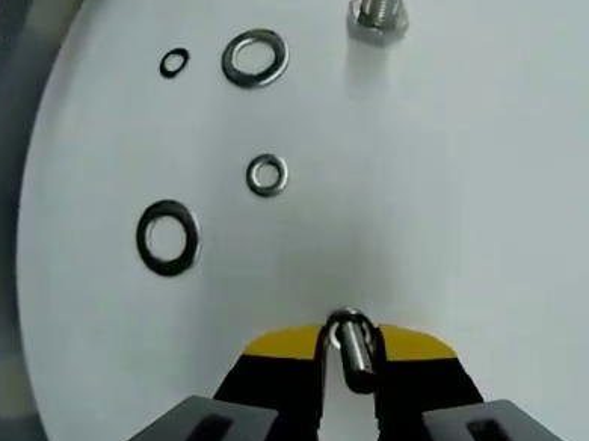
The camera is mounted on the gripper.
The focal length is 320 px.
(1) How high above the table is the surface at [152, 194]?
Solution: 0.000 metres
